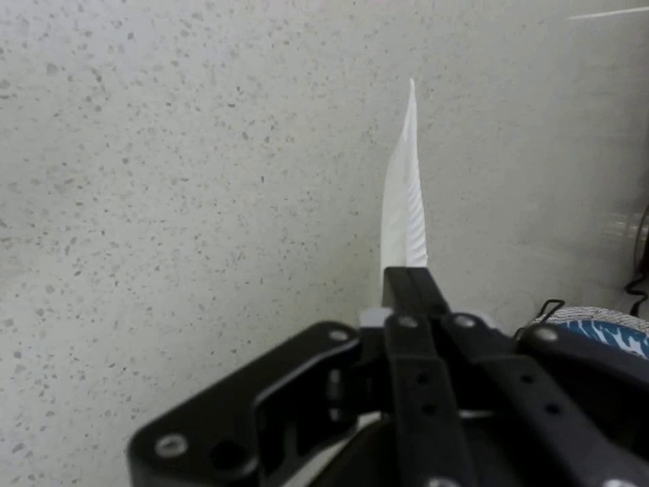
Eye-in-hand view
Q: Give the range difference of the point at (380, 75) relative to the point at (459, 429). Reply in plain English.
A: 25.9 centimeters behind.
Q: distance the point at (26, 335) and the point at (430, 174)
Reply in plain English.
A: Best guess: 31.1 centimeters.
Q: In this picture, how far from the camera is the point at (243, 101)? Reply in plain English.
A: I'd say 26.6 centimeters.
